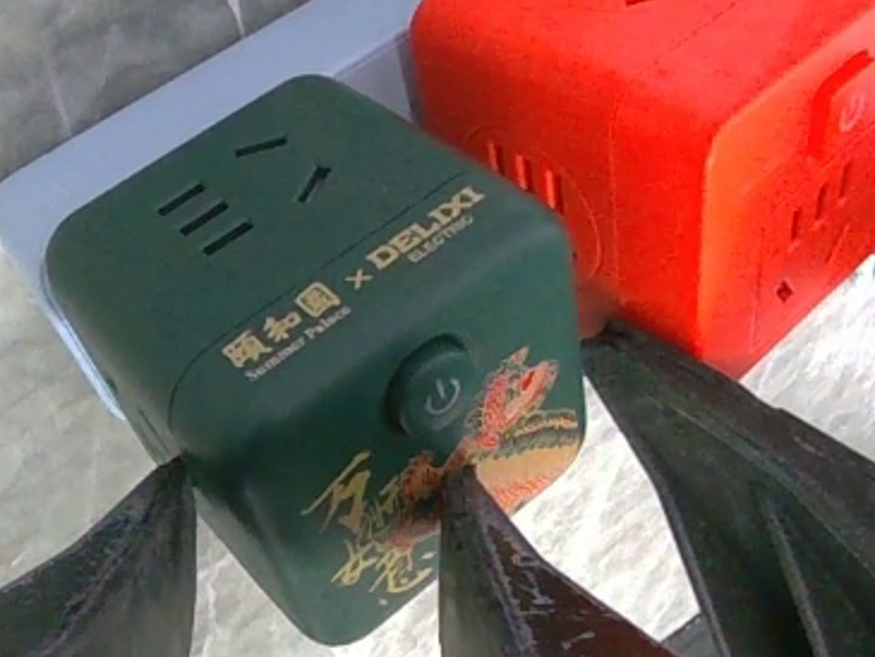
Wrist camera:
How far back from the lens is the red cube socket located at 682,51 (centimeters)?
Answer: It's about 14.1 cm away.
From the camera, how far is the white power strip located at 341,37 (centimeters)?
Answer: It's roughly 17.6 cm from the lens.
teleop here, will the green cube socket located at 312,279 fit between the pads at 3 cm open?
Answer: no
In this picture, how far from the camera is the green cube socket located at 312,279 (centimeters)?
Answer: About 12.9 cm.
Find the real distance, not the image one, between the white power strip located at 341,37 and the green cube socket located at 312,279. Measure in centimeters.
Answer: Roughly 6.5 cm in a straight line.
